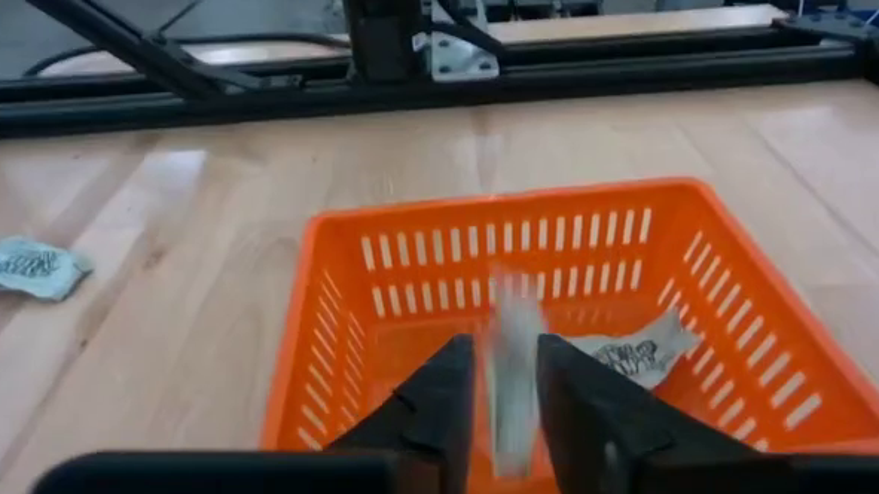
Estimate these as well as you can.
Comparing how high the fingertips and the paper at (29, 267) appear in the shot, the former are lower.
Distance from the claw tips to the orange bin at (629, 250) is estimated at 0.111 metres.
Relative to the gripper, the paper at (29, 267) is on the left.
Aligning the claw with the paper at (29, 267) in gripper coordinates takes 0.233 metres to the left and 0.030 metres down.
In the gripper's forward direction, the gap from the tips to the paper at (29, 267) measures 0.136 metres.
